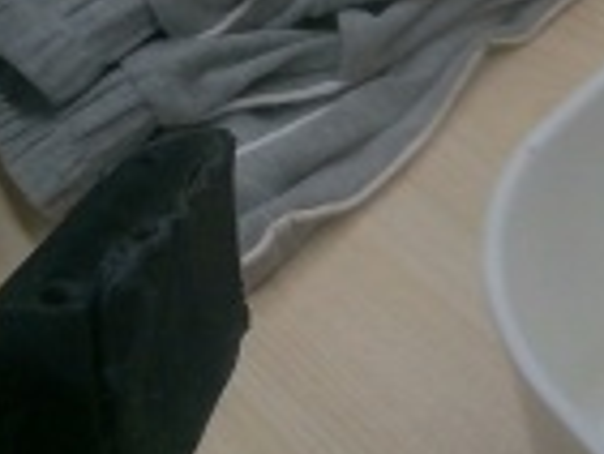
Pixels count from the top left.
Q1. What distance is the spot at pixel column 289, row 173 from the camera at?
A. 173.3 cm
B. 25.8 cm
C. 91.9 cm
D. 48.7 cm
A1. B

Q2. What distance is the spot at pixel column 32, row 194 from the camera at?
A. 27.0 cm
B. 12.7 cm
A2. A

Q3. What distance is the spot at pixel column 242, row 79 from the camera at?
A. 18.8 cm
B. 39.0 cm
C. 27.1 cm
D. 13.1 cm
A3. C

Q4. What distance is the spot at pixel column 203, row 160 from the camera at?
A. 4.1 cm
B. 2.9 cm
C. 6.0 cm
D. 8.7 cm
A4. D

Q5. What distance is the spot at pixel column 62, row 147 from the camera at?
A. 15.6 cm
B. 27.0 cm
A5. B

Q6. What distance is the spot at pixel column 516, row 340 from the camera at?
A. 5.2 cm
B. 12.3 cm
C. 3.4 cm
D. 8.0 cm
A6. B

